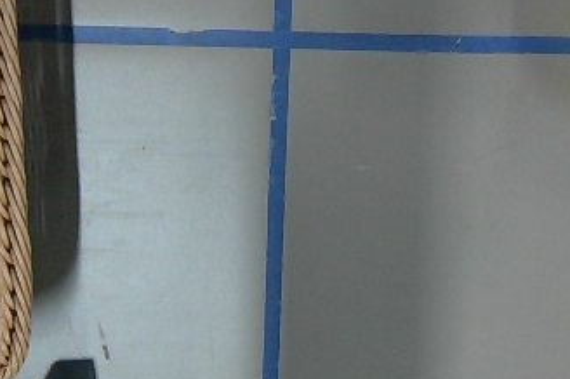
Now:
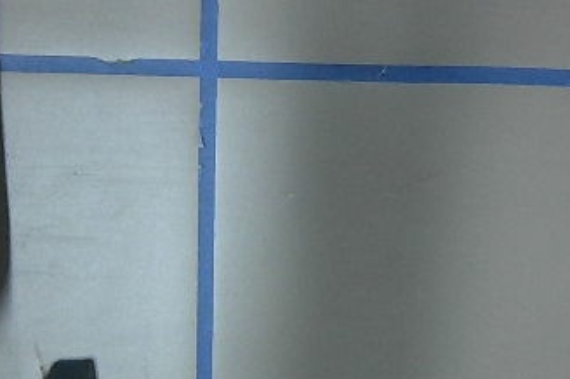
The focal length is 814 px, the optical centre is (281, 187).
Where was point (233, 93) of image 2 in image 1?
[306, 64]
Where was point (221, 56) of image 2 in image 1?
[295, 27]
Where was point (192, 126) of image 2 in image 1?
[265, 97]
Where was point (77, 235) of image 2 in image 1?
[146, 210]
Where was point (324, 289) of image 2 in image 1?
[394, 262]
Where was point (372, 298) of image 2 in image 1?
[442, 271]
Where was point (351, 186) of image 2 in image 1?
[424, 158]
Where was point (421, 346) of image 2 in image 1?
[489, 319]
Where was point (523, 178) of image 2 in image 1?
out of view
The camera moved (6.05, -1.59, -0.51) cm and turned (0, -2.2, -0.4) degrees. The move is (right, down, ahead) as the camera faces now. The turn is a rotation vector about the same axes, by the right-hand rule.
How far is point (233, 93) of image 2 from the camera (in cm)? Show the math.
Same point in image 1: (306, 64)
Lens distortion: small
With the camera's turn undone = (306, 64) rotated by (0, 2.2, 0.4) degrees = (338, 64)
Disparity in x = 338 − 233 = 105 px
Pixels from centre = 338 − 281 = 57 px
Depth = (focal length × move right − pixels from centre × move ahead) ÷ disparity = (814 × 6.05 − 57 × (-0.51)) ÷ 105 = (4924.7 − (-29.07)) ÷ 105 = 4953.77 ÷ 105 = 47.2 cm
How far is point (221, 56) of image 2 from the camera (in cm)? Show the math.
Same point in image 1: (295, 27)
Lens distortion: small
With the camera's turn undone = (295, 27) rotated by (0, 2.2, 0.4) degrees = (327, 27)
Disparity in x = 327 − 221 = 106 px
Pixels from centre = 327 − 281 = 46 px
Depth = (focal length × move right − pixels from centre × move ahead) ÷ disparity = (814 × 6.05 − 46 × (-0.51)) ÷ 106 = (4924.7 − (-23.46)) ÷ 106 = 4948.16 ÷ 106 = 46.7 cm
